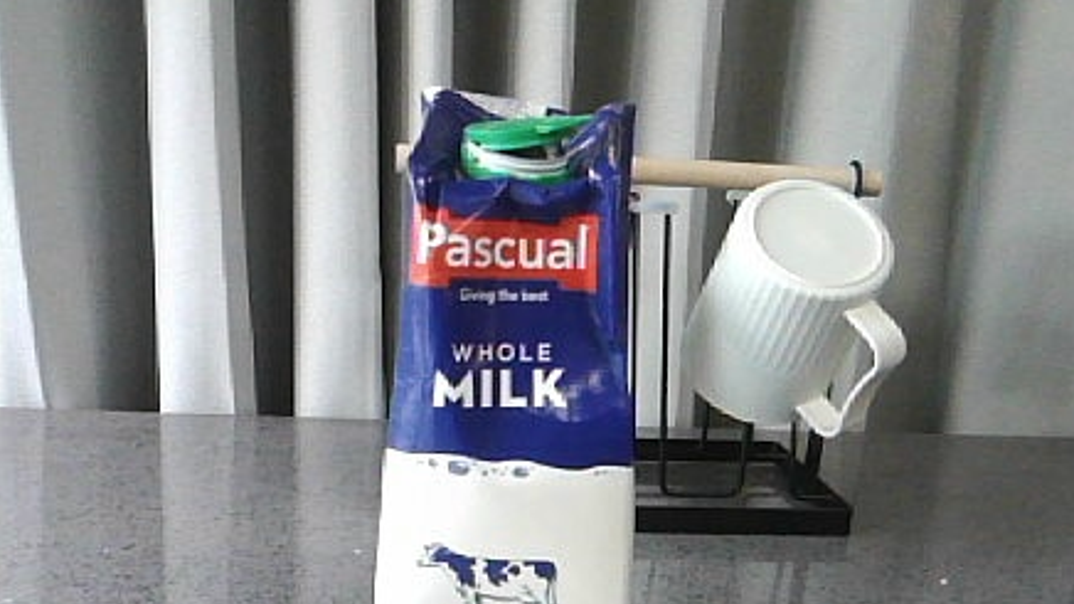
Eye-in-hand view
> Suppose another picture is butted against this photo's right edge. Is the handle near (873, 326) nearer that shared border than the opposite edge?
yes
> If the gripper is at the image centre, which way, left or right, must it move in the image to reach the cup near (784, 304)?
right
